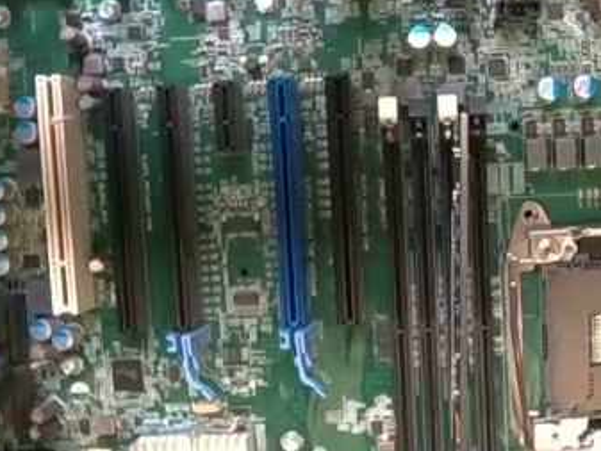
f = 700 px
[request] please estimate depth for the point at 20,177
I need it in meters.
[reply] Its depth is about 0.281m.
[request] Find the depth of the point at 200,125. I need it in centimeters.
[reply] The point at 200,125 sits about 27.0cm away.
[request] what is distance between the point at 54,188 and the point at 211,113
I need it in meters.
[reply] 0.061m
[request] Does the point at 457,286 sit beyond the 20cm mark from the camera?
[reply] Yep.
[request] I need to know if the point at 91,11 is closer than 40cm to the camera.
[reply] Yep.
